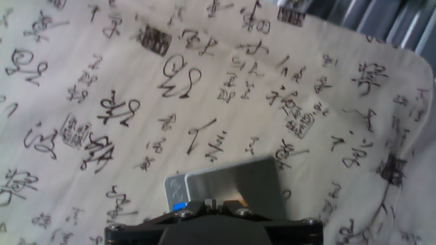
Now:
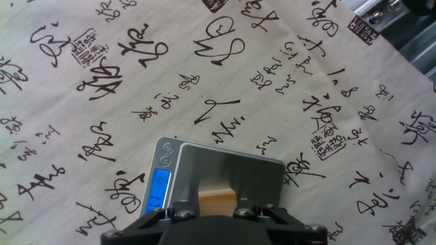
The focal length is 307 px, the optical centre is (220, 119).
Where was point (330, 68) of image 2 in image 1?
[277, 61]
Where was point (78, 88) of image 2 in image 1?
[82, 168]
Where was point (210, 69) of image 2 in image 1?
[181, 104]
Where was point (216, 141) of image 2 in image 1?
[212, 161]
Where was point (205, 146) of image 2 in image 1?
[204, 171]
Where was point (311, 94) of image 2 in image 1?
[270, 90]
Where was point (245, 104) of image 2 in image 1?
[221, 120]
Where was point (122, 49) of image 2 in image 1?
[103, 119]
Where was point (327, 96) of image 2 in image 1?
[283, 88]
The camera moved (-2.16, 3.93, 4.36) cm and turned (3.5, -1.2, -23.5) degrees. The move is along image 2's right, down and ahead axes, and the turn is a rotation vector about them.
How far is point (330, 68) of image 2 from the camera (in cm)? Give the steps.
In image 1: (277, 61)
Lens distortion: small
Without the rotation = (277, 61) rotated by (-3.5, 1.2, 23.5) degrees = (298, 108)
Disparity in y = 108 - 68 = 40 px
Pixels from centre = 108 - 119 = -11 px
Depth = (focal length × move down - pixels from centre × move ahead) / disparity = (307 × 3.93 - (-11) × 4.36) / 40 = (1206.51 - (-47.96)) / 40 = 1254.47 / 40 = 31.4 cm
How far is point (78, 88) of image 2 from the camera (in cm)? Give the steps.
In image 1: (82, 168)
Lens distortion: small
Without the rotation = (82, 168) rotated by (-3.5, 1.2, 23.5) degrees = (77, 128)
Disparity in y = 128 - 88 = 40 px
Pixels from centre = 128 - 119 = 9 px
Depth = (focal length × move down - pixels from centre × move ahead) / disparity = (307 × 3.93 - 9 × 4.36) / 40 = (1206.51 - 39.24) / 40 = 1167.27 / 40 = 29.2 cm
